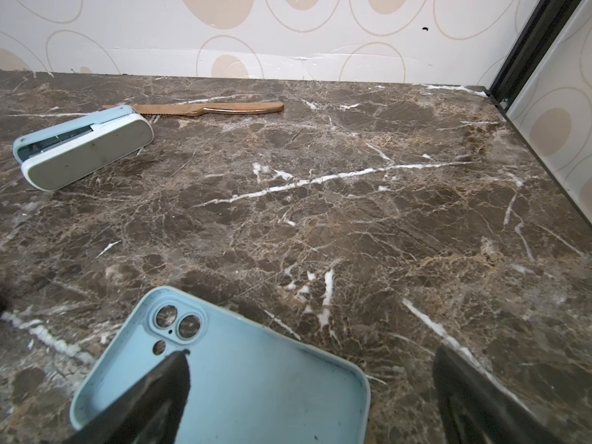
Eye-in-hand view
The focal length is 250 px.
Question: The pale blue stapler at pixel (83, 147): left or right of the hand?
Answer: left

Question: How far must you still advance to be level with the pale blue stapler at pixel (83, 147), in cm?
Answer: 16.5

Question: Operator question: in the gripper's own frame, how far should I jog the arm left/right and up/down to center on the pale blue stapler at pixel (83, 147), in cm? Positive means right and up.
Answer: [-20.1, 4.2]

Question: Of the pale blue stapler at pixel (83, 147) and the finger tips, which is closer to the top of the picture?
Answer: the pale blue stapler at pixel (83, 147)

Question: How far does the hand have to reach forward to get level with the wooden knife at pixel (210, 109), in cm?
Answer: 26.1

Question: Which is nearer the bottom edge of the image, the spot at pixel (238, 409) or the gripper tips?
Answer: the spot at pixel (238, 409)

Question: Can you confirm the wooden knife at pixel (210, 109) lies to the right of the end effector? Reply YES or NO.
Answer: NO

